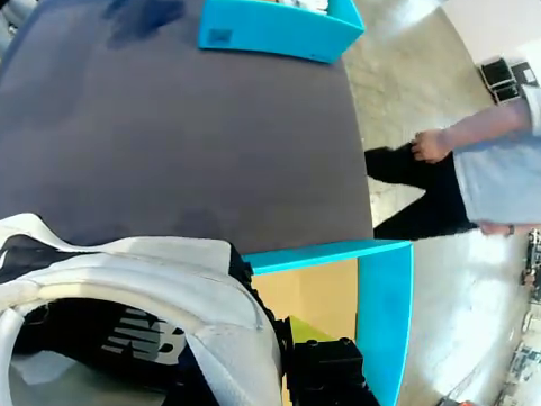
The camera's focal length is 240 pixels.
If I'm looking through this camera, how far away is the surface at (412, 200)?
1612 mm
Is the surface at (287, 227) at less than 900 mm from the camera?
yes
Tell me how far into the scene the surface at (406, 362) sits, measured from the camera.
1489 mm
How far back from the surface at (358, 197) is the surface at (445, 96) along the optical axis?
1550 mm
